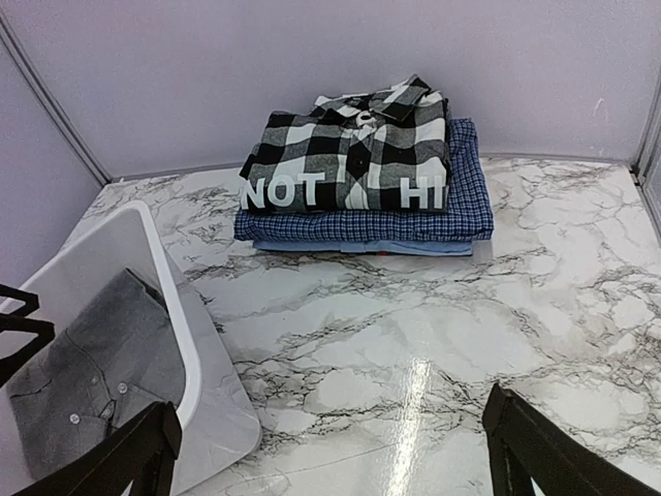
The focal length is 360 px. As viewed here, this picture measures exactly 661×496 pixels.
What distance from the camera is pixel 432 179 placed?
0.335 meters

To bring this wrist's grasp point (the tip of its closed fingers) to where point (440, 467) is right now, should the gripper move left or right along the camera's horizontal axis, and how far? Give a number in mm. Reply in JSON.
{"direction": "right", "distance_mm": 104}

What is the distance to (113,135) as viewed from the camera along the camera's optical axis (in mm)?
701

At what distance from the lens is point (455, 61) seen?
0.416 meters

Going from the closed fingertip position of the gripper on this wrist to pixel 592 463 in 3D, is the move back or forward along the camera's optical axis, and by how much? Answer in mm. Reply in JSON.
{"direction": "back", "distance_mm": 43}

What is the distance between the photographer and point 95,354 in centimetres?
36.9

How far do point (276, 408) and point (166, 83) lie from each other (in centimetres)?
56.2

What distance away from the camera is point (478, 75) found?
42.1 cm

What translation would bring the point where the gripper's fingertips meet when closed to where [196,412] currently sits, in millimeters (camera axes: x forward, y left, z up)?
(102, 79, -52)

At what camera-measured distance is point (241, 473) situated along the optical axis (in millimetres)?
299

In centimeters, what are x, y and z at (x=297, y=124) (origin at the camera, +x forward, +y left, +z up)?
(44.7, 3.1, 15.7)

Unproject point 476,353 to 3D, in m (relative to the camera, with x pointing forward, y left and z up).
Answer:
(0.320, -0.154, -0.108)

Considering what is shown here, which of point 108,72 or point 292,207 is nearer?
point 292,207

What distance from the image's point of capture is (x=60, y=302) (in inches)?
13.88

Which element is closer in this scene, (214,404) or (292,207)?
(214,404)

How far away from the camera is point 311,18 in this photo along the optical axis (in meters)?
0.421

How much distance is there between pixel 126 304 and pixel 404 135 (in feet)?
1.266

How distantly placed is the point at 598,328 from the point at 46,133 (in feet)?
3.614

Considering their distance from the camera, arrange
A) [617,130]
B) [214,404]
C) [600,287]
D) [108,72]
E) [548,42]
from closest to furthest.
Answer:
[214,404]
[600,287]
[548,42]
[617,130]
[108,72]

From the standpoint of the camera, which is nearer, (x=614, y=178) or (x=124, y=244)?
(x=124, y=244)

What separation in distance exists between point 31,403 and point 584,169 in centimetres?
83.5

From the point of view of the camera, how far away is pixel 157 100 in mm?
594

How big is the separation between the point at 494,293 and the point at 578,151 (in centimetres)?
31.2

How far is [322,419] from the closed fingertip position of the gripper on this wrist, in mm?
256

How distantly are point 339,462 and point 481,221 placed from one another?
0.899ft

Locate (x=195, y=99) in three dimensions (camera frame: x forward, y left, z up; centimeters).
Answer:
(57.6, 22.6, 26.0)

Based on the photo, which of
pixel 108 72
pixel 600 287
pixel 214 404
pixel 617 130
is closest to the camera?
pixel 214 404
